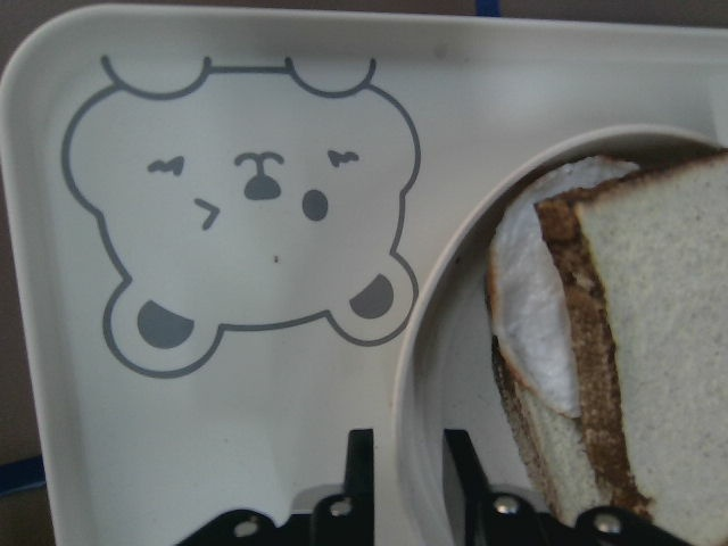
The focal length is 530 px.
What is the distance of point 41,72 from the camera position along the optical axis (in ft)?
0.526

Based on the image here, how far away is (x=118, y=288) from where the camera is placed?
0.562 feet

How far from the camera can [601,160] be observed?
17.6cm

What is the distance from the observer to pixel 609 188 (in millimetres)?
168

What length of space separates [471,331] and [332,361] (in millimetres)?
52

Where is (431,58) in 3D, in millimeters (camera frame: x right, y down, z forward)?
(22, -76, 187)

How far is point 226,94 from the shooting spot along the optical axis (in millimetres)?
172

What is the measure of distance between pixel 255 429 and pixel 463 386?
0.076m

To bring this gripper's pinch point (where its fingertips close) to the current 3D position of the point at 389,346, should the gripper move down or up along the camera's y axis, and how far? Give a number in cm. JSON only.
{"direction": "up", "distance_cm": 3.1}

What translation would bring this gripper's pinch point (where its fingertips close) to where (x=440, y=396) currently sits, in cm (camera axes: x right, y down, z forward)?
(1.5, -1.3, 3.3)

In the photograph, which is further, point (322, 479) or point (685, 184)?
point (322, 479)

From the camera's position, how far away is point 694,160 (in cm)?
17.5

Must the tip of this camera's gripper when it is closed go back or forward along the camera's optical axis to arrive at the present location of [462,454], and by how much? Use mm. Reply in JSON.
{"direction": "back", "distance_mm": 19}

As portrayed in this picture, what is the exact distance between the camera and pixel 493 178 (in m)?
0.200

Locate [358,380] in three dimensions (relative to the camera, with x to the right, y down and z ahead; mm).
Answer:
(-4, 40, 193)

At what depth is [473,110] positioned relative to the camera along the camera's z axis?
0.194 meters

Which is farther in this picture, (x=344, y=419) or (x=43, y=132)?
(x=344, y=419)

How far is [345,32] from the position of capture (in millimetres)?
175

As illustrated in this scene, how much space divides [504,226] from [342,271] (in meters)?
0.057

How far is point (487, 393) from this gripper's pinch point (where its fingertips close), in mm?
52

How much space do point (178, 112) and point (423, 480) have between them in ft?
0.504

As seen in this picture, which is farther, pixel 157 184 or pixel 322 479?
pixel 322 479

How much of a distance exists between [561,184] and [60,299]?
0.542 feet

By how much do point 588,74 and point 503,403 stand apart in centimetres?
13.1

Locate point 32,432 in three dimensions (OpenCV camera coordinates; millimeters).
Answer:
(-107, 51, 167)
